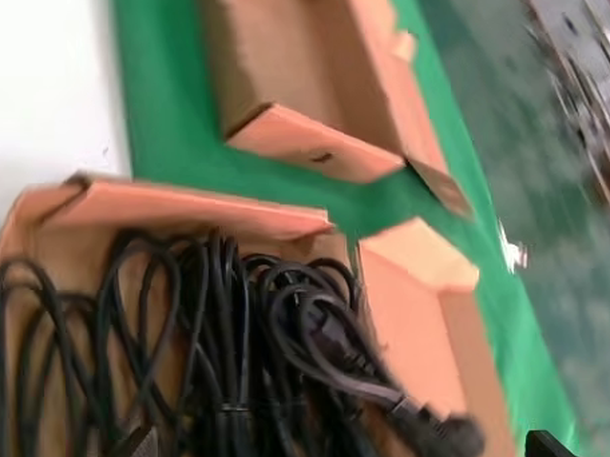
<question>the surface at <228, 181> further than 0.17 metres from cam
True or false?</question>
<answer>true</answer>
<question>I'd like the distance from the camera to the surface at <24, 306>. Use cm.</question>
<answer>24.1 centimetres</answer>
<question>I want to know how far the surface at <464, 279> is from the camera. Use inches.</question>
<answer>20.4 inches</answer>
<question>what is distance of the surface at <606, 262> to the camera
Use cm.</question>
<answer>374.3 centimetres</answer>
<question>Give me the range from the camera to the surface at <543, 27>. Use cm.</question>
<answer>500.2 centimetres</answer>
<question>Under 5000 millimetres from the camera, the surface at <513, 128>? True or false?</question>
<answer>true</answer>
